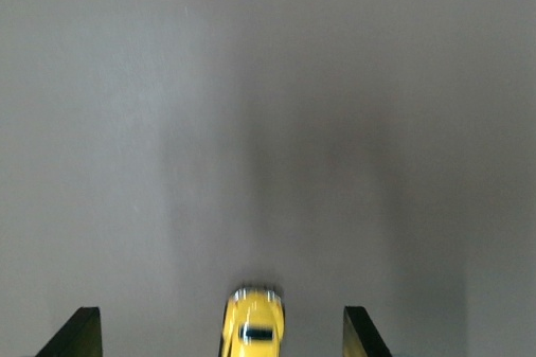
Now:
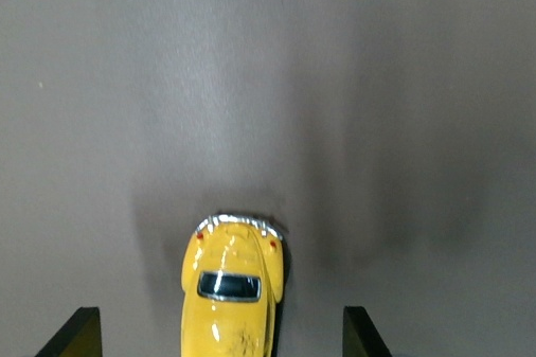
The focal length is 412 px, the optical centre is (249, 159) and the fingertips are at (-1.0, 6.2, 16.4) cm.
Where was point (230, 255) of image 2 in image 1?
[253, 312]
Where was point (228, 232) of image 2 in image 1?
[252, 298]
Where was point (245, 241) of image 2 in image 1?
[262, 303]
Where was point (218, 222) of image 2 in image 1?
[245, 292]
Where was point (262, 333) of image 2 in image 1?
out of view
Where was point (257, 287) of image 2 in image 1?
[272, 333]
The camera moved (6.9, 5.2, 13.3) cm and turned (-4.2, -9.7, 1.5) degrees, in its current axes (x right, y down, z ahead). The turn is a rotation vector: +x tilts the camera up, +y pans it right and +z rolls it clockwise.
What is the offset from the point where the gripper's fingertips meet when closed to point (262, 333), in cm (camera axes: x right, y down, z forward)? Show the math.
Match in image 1: out of view, so can't triangulate
Depth by eye ≈ 16.7 cm
Right of the camera = (x − centre x) × depth / focal length = (262 − 249) × 16.7 / 412 = 0.5 cm
Down from the camera = (y − centre y) × depth / focal length = (333 − 159) × 16.7 / 412 = 7.1 cm
Offset = (right, down, depth) − fingertips = (0.5, 7.1, 16.7) − (-1.0, 6.2, 16.4) = (1.5, 0.9, 0.3) cm
Is that point where the fingertips would close? yes
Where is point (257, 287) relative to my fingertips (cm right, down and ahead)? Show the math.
Match in image 1: (272, 333)
Lens distortion: small
Without the rotation = (272, 333) rotated by (4.2, 9.7, -1.5) degrees = (346, 301)
Disparity in x = 346 − 257 = 89 px
Pixels from centre = 346 − 249 = 97 px
Depth = (focal length × move right − pixels from centre × move ahead) / disparity = (412 × 6.9 − 97 × 13.3) / 89 = (2842.8 − 1290.1) / 89 = 1552.7 / 89 = 17.4 cm
Right of the camera = (x − centre x) × depth / focal length = (257 − 249) × 17.4 / 412 = 0.3 cm
Down from the camera = (y − centre y) × depth / focal length = (287 − 159) × 17.4 / 412 = 5.4 cm
Offset = (right, down, depth) − fingertips = (0.3, 5.4, 17.4) − (-1.0, 6.2, 16.4) = (1.3, -0.8, 1.0) cm
Is that point where the fingertips would close? maybe
